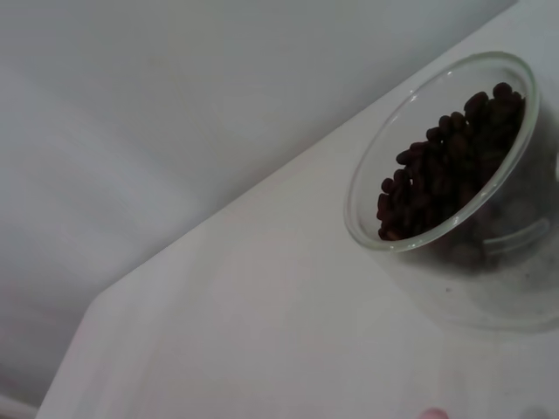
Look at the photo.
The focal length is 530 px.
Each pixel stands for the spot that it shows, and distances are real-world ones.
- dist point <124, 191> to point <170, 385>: 24.8 centimetres
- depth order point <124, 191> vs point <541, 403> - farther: point <124, 191>
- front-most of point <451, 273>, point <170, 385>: point <451, 273>
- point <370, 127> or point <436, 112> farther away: point <370, 127>
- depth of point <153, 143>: 54.2 centimetres
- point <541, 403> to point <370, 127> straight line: 25.9 centimetres
